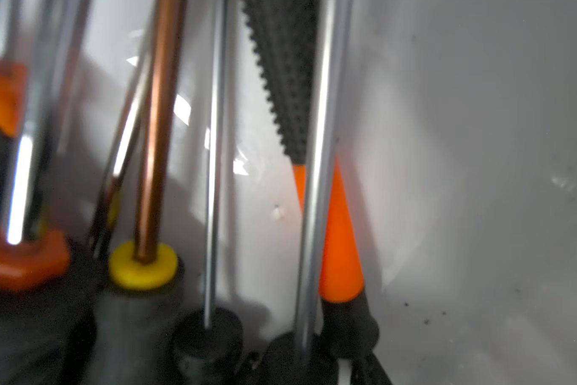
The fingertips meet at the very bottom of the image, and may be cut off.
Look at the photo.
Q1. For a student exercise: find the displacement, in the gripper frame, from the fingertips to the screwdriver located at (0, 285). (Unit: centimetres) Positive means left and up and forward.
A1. (+5.2, +5.6, -2.5)

